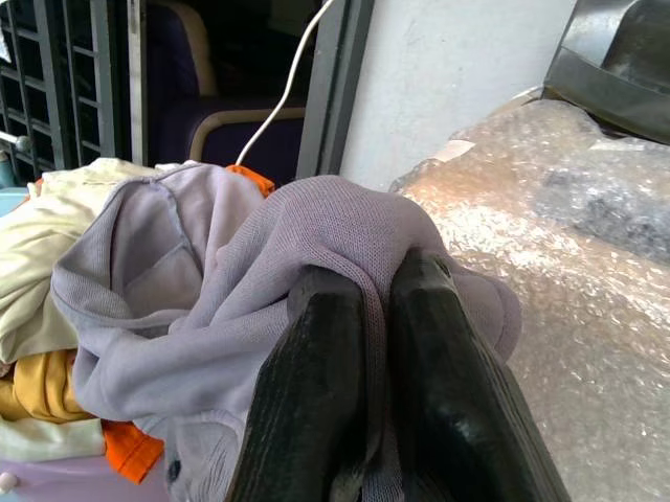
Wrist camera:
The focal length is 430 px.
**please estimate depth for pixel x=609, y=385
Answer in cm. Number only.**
23.0

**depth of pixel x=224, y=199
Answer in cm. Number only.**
35.2

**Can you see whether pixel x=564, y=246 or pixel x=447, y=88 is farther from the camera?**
pixel x=447, y=88

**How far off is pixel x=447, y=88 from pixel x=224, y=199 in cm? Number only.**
56.9

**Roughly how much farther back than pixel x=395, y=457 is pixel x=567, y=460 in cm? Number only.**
15.7

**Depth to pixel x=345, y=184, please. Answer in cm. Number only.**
9.8

